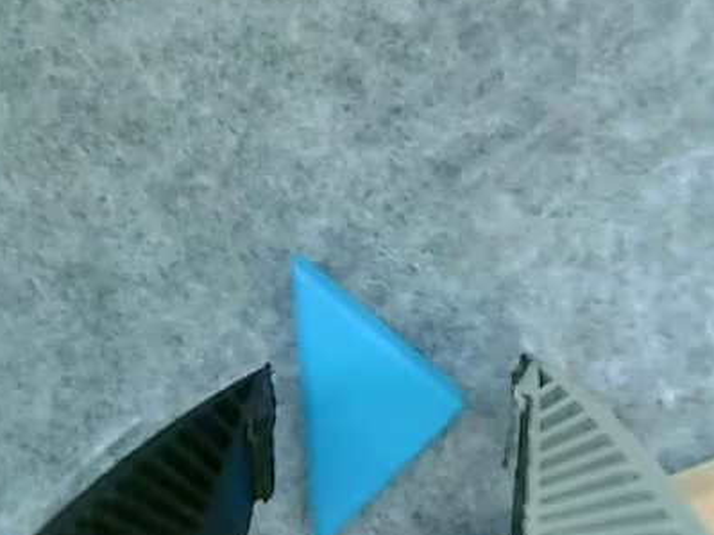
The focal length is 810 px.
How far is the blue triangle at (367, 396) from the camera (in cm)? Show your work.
Actual span ≈ 2.4 cm
Endpoints: (303, 402), (457, 389)
Apparent span = sqrt((457 - 303)^2 + (402 - 389)^2) = 155 px
Distance = focal length * actual span / apparent span = 810 * 2.4 / 155 = 12.5 cm
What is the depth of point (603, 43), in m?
0.12
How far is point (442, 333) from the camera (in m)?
0.13
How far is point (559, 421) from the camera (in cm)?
10.8
